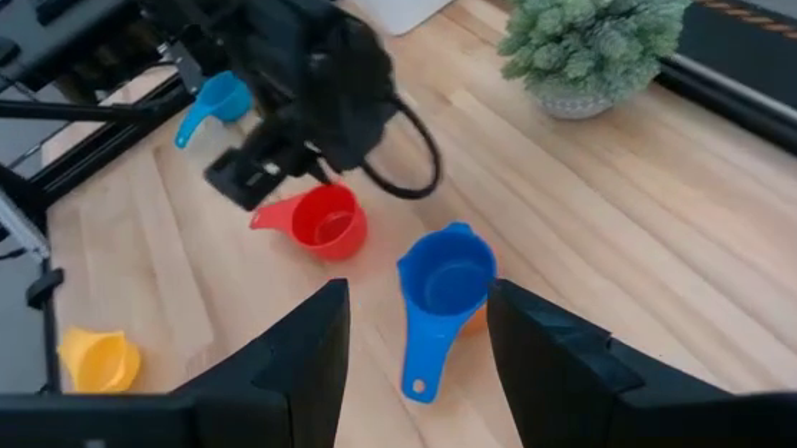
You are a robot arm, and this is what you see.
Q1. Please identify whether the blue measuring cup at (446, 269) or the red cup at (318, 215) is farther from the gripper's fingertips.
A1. The red cup

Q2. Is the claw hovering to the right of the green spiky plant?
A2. No

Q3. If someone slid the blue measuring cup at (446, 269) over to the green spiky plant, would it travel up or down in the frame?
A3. Up

